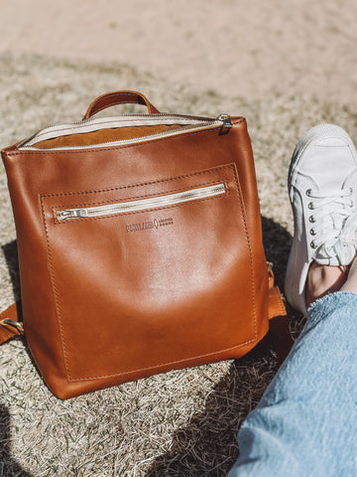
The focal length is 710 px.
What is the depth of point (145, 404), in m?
0.940
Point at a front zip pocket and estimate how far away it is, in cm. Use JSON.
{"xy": [151, 272], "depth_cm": 86.8}
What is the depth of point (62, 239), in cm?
85.9
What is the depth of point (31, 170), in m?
0.853
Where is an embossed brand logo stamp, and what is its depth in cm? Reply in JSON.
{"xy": [150, 225], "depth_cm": 87.0}
